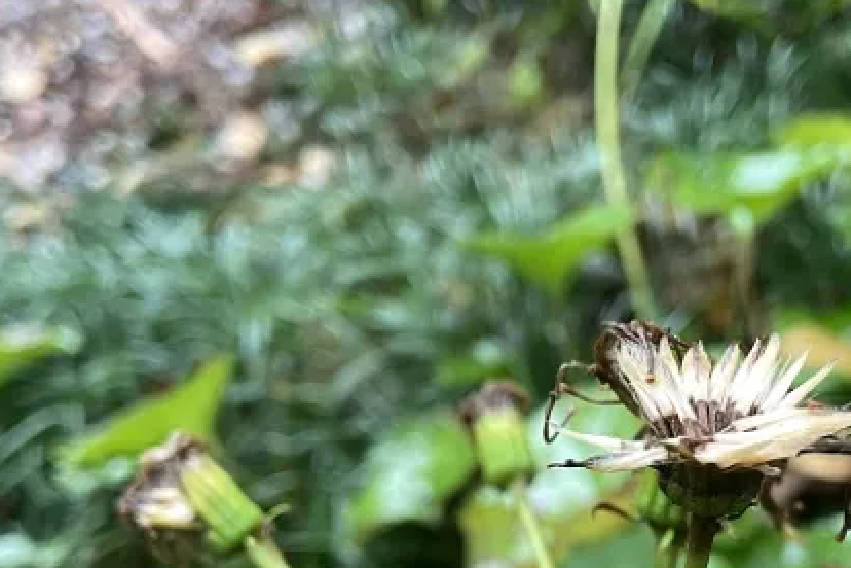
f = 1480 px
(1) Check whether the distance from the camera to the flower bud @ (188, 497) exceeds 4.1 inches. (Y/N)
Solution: Y
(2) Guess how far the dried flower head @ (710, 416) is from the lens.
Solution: Around 6.6 inches.
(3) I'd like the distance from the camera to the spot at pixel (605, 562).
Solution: 15.2 inches from the camera.
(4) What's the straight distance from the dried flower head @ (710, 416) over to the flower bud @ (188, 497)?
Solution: Roughly 3.8 inches in a straight line.
